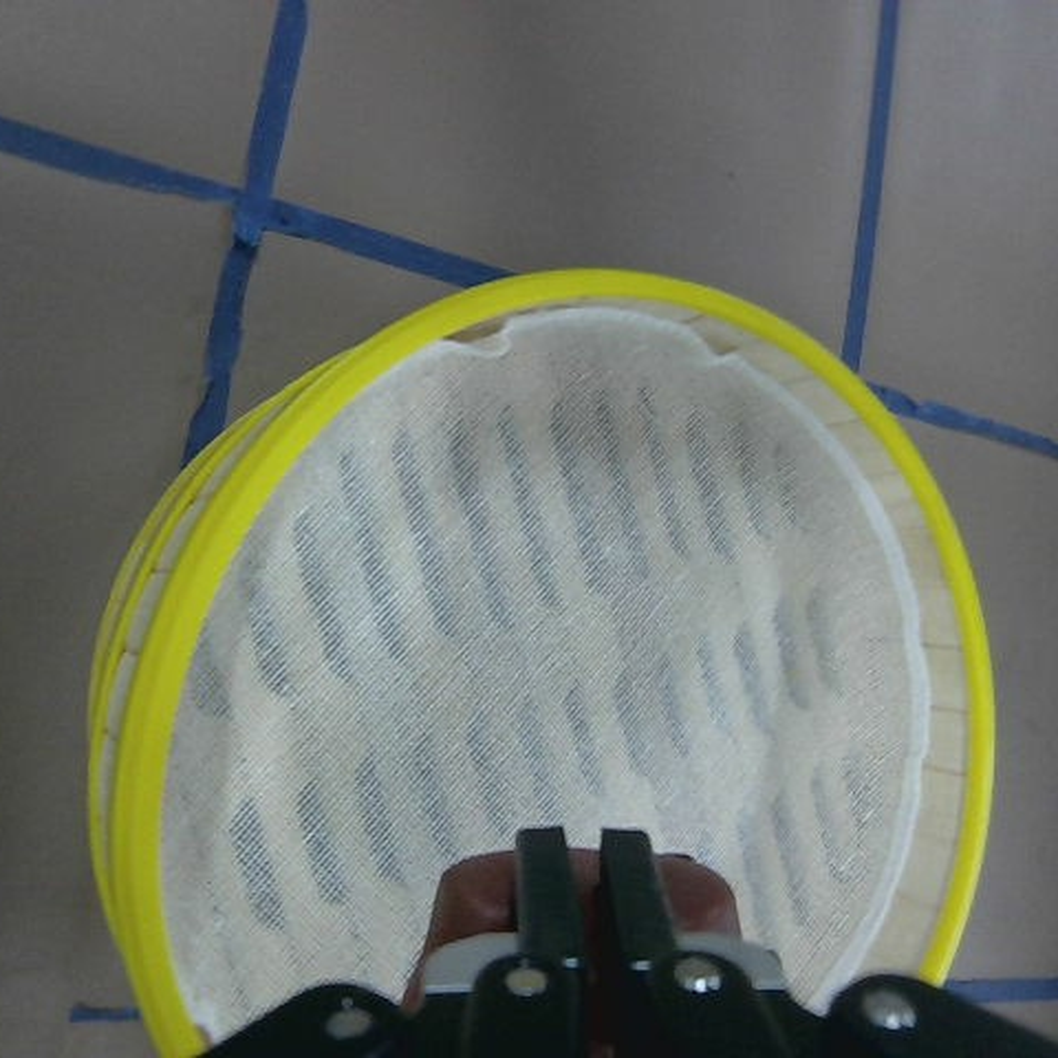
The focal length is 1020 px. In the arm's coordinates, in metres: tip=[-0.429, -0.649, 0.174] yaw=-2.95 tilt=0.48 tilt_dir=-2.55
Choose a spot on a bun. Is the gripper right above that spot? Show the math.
Bun: pixel (479, 900)
Spot straight below the gripper: (390, 800)
Gap right in the picture ~ -0.016 m, after correcting for the viewing angle (in raw pixels, the point is right of the landing spot)
Gap up in the picture ~ 0.001 m
Picture right, in the arm's axes = (cos(yaw), sin(yaw)) = (cos(-2.95), sin(-2.95)) = (-0.982, -0.190)
Picture up, in the arm's axes = (-sin(yaw), cos(yaw)) = (0.190, -0.982)
Move = gap right * picture right + gap up * picture up = -0.016 * (-0.982, -0.190) + 0.001 * (0.190, -0.982) = (0.016, 0.002) m
Goal = tip + move = (-0.429, -0.649) + (0.016, 0.002) = (-0.413, -0.647) m
Length of the move = sqrt(0.016**2 + 0.002**2) = 0.016 m
Lined up (within 0.02 m)? 0.016 < 0.02, so yes
